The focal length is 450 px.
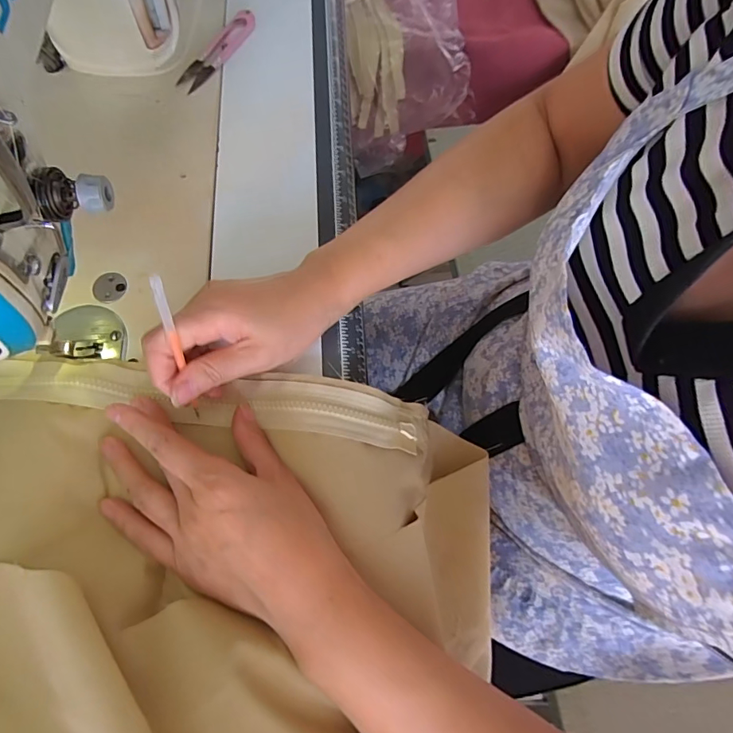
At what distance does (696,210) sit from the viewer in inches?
7.68

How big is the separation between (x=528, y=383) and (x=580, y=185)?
132 millimetres

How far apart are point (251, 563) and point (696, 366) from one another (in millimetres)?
211

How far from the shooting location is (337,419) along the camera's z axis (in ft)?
0.934

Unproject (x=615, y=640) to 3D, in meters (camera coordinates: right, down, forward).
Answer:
(0.194, 0.217, 0.397)

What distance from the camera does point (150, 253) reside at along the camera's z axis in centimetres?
32.3

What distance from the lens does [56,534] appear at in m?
0.225

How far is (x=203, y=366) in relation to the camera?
250 mm

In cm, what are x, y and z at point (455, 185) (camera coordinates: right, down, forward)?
(5.9, -12.5, 31.4)

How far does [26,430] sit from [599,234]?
0.327 meters

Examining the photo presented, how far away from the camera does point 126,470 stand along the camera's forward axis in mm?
248

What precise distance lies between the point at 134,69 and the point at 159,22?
0.045 metres

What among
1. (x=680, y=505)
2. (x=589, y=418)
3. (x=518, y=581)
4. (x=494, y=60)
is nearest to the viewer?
(x=680, y=505)

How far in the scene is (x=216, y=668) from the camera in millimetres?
208

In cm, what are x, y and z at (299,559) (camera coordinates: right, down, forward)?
(-3.4, 9.4, 22.0)

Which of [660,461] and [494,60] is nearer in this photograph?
[660,461]

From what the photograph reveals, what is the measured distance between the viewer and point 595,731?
1.991ft

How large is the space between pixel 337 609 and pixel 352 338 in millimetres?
172

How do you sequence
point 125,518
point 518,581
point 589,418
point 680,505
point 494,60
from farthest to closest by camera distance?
point 494,60
point 518,581
point 125,518
point 589,418
point 680,505

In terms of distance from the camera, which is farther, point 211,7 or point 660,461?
point 211,7

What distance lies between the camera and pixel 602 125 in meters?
0.299

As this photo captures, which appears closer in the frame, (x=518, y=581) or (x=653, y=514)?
(x=653, y=514)

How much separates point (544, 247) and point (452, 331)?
223 millimetres
